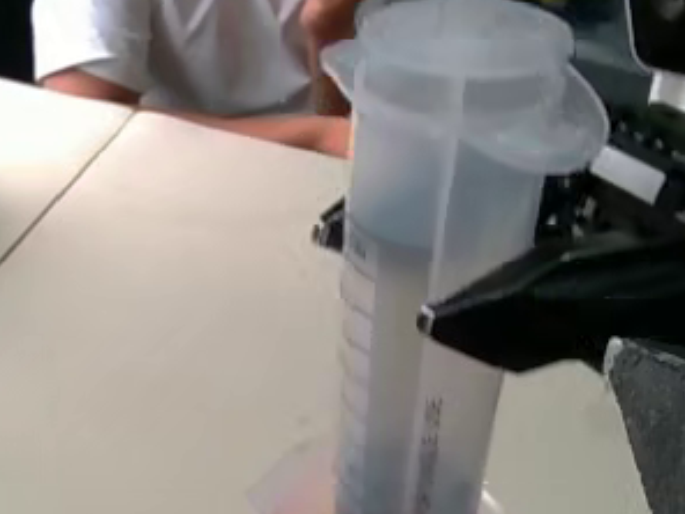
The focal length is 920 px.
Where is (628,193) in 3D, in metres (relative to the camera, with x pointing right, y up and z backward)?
(0.064, 0.014, -0.224)

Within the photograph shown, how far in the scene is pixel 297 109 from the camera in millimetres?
1014

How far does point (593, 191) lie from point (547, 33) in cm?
6.0

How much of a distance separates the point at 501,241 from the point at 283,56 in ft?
2.69

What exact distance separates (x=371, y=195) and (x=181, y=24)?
78.7cm

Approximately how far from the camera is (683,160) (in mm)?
218

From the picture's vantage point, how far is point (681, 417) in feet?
0.30

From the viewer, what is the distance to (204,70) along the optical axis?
95.4 cm

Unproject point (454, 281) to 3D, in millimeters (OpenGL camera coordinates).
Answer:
(22, -5, -191)

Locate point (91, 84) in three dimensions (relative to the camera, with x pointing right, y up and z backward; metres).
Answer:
(-0.249, 0.169, -0.883)

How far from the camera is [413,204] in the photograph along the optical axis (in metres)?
0.18

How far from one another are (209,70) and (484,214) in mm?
811

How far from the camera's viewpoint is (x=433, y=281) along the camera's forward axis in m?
0.19

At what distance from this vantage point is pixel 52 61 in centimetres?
88.6

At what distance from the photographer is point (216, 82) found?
3.162 feet

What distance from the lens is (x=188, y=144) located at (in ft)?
2.30
